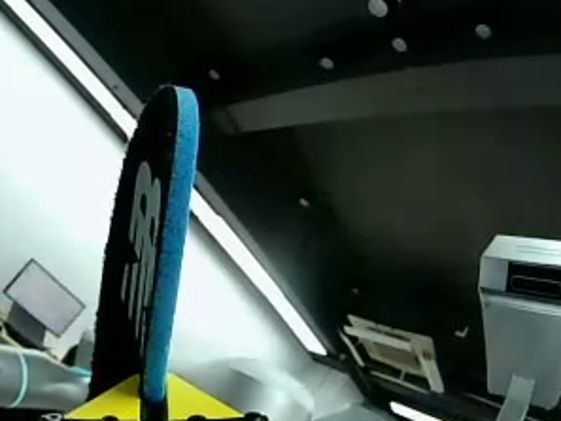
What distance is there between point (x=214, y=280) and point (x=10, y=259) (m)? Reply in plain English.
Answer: Looks like 1.97 m.
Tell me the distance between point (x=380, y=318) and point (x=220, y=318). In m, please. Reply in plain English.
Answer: It's about 1.68 m.
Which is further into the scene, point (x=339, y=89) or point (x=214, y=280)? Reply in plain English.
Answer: I'd go with point (x=214, y=280).
